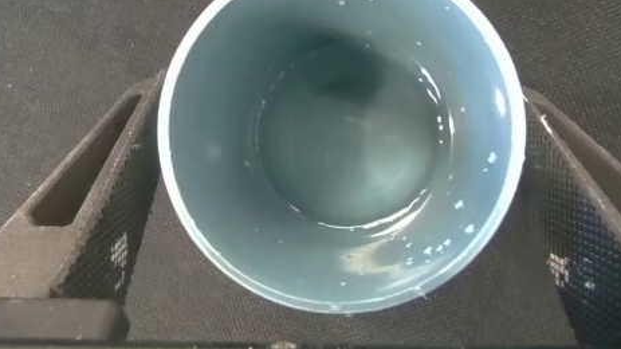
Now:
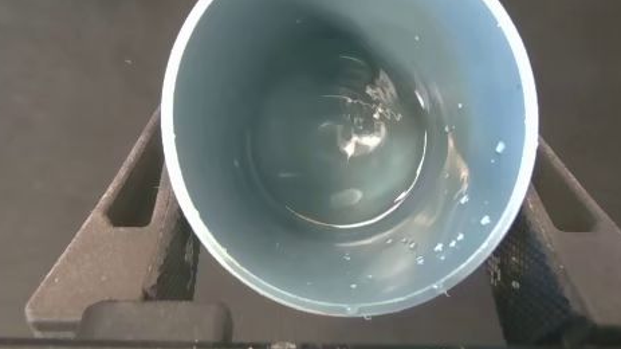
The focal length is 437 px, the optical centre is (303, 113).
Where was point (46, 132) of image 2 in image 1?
[37, 124]
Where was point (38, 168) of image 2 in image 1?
[27, 165]
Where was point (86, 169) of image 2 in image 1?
hidden
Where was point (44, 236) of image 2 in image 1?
hidden
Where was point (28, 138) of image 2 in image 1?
[18, 131]
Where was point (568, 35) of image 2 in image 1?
out of view
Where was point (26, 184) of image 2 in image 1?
[13, 183]
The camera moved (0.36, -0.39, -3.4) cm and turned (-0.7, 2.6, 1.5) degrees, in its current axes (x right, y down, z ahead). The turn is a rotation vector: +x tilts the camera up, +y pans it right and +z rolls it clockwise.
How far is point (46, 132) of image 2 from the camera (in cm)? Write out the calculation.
Same point in image 1: (37, 124)
Lens distortion: small
With the camera's turn undone = (37, 124) rotated by (0.7, -2.6, -1.5) degrees = (9, 126)
Shift in x = 9 - 46 = -37 px
Pixels from centre = 9 - 303 = -294 px
Depth = (focal length * move right - pixels from centre * move ahead) / shift = (437 * 0.36 - (-294) * (-3.4)) / (-37) = (157.32 - 999.6) / (-37) = -842.28 / (-37) = 22.8 cm
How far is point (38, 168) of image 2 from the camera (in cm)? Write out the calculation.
Same point in image 1: (27, 165)
Lens distortion: small
With the camera's turn undone = (27, 165) rotated by (0.7, -2.6, -1.5) degrees = (0, 169)
Shift in x = 0 - 38 = -38 px
Pixels from centre = 0 - 303 = -303 px
Depth = (focal length * move right - pixels from centre * move ahead) / shift = (437 * 0.36 - (-303) * (-3.4)) / (-38) = (157.32 - 1030.2) / (-38) = -872.88 / (-38) = 23.0 cm
